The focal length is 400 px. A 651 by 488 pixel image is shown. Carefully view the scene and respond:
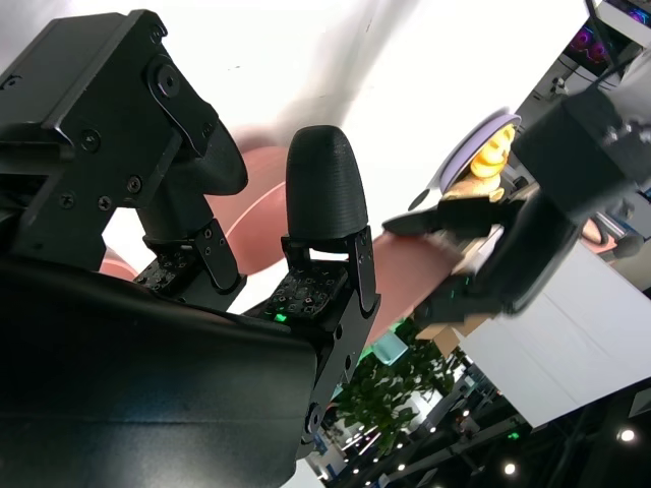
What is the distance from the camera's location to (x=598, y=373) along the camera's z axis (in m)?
2.107

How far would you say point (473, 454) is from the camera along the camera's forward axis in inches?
149.09

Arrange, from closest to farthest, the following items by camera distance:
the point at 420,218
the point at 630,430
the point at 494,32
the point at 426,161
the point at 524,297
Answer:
1. the point at 524,297
2. the point at 420,218
3. the point at 494,32
4. the point at 426,161
5. the point at 630,430

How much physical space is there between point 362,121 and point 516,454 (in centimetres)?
410.6

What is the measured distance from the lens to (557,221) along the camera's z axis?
266 mm

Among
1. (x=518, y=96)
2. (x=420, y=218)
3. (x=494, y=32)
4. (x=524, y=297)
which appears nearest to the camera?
(x=524, y=297)

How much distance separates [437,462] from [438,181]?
3907 millimetres

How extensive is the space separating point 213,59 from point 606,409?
4139 mm

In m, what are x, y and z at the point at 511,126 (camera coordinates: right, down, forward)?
(0.324, -0.213, 0.707)

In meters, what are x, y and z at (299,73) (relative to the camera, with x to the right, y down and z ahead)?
(-0.020, -0.123, 0.285)

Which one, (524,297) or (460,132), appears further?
(460,132)

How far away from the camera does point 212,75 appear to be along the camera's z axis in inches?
9.20

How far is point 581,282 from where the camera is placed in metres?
2.032

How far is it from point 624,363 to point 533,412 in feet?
1.925

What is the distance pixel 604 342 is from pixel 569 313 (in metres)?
0.218

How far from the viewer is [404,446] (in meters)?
4.046

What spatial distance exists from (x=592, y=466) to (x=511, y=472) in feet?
2.350

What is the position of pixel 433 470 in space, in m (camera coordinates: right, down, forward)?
(1.027, 2.177, 3.871)

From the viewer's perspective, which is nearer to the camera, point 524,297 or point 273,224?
point 524,297

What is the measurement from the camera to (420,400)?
4117 millimetres

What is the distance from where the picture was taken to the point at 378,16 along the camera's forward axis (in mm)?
298

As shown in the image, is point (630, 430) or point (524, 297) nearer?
point (524, 297)

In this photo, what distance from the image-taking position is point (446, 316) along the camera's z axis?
0.314 meters
